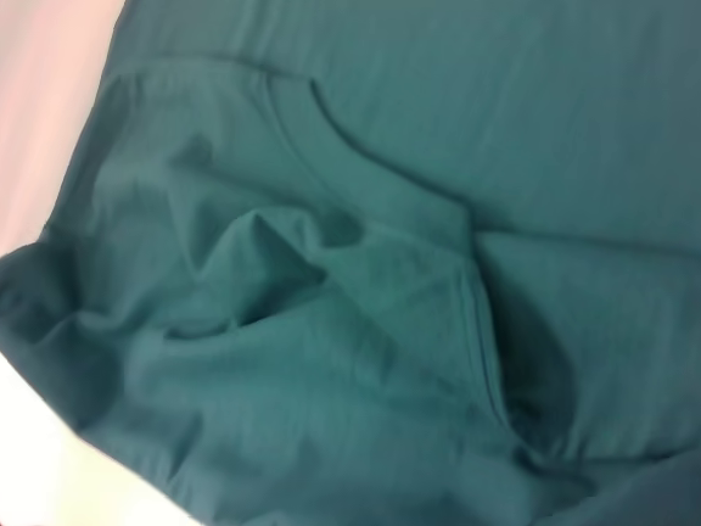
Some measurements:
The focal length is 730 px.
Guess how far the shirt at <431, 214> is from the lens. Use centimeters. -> 32.2 cm
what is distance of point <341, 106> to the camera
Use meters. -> 0.383 m
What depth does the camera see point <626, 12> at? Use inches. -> 11.1 in
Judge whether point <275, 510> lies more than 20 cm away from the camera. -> yes
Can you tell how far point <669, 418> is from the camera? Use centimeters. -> 23.6 cm
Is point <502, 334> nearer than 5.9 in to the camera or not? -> no
